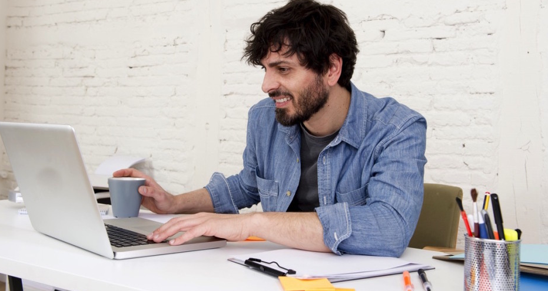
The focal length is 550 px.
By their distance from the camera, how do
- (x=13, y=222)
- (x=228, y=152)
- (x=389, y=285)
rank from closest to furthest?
(x=389, y=285)
(x=13, y=222)
(x=228, y=152)

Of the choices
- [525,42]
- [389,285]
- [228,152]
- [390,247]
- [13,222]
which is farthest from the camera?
[228,152]

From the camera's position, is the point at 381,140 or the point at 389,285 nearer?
the point at 389,285

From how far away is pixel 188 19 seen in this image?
3.10 metres

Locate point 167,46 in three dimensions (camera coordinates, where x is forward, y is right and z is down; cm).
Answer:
(318, -62, -57)

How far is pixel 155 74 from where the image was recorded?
3.22 metres

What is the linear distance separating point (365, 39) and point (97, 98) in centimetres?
180

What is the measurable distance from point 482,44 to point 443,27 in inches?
7.2

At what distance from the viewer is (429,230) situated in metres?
1.81

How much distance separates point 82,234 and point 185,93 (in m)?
2.13

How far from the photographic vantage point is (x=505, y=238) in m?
0.81

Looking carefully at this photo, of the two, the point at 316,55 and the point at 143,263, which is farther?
the point at 316,55

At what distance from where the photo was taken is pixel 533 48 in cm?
214

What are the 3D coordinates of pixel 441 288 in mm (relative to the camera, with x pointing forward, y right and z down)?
(924, 281, 240)

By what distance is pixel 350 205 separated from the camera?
4.71ft

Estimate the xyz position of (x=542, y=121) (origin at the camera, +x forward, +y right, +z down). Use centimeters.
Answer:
(213, 104, -9)

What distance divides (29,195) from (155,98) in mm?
2106

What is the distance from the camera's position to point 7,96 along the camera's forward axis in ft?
12.6

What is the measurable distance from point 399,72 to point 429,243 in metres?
0.91

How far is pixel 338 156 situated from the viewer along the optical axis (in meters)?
1.46

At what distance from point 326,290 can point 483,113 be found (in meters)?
1.66

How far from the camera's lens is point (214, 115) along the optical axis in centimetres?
301

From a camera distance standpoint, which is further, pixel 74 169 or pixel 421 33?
pixel 421 33
